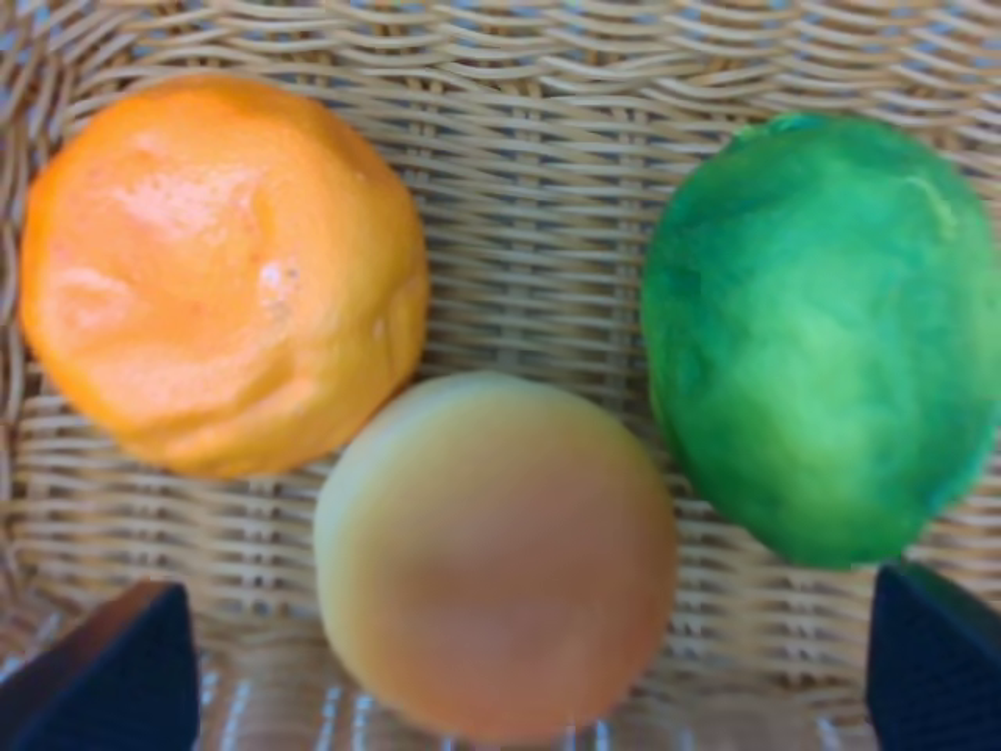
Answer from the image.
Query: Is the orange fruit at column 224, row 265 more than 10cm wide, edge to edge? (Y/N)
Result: N
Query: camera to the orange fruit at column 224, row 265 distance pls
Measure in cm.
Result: 15.5cm
